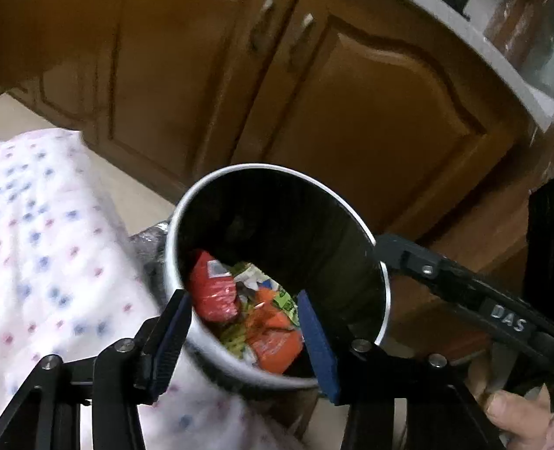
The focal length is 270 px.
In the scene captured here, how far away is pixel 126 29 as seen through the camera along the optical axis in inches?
16.65

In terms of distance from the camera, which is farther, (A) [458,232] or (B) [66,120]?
(B) [66,120]

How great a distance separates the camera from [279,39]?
384mm

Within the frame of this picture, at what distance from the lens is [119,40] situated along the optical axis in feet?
1.46

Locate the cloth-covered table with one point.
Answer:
[7,254]

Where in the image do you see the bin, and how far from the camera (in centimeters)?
(380,284), 24.4 centimeters

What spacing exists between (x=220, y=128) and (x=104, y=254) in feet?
1.45

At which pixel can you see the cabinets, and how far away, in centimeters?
(364, 106), 41.8 centimeters

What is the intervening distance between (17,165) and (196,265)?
0.690 ft

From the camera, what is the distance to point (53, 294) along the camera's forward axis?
0.13 meters

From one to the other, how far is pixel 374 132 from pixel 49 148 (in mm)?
483

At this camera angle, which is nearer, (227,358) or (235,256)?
(227,358)

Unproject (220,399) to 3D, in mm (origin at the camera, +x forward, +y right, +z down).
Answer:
(146, -33, 114)

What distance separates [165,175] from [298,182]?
54.9cm

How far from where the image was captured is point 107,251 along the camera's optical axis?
0.17 metres

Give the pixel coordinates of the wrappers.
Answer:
(255, 315)

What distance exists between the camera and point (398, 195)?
19.93 inches

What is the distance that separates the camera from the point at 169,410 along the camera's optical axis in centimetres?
12.8

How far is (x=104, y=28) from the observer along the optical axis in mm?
425

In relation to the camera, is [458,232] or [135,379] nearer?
[135,379]

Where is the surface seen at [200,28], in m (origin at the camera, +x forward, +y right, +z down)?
(0.397, -0.132, -0.375)
